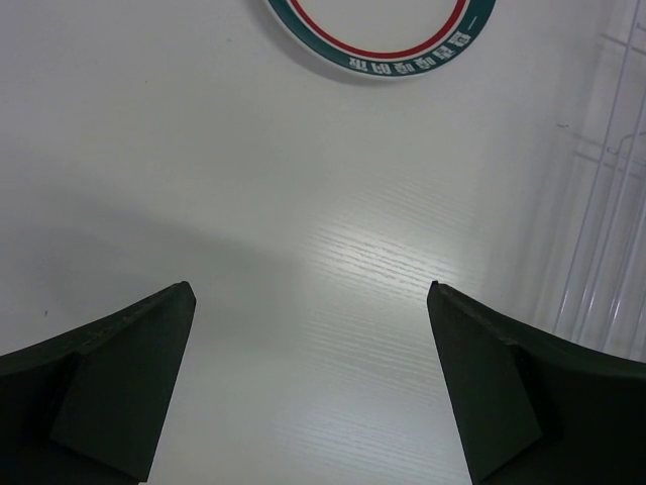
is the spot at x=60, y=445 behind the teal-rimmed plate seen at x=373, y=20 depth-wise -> no
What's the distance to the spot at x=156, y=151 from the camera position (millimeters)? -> roughly 283 mm
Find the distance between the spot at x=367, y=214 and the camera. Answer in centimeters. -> roughly 31.0 cm
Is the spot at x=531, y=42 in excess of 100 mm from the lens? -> yes
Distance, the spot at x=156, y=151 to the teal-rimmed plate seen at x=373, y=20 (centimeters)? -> roughly 19.5 cm
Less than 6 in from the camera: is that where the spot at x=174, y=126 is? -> no
